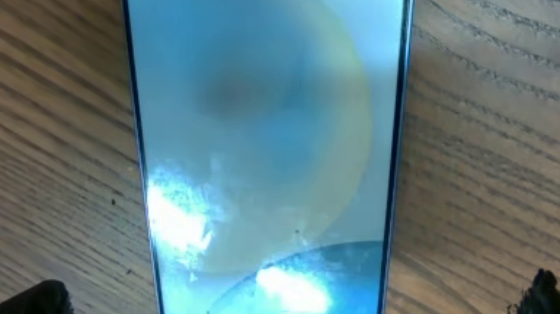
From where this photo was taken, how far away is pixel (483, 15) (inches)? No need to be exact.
5 inches
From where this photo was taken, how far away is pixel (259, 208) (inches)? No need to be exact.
6 inches
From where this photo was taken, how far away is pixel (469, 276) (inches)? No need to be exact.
6 inches
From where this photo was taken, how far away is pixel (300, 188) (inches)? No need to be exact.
5 inches
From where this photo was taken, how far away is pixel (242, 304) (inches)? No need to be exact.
6 inches
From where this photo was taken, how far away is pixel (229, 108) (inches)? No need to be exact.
5 inches
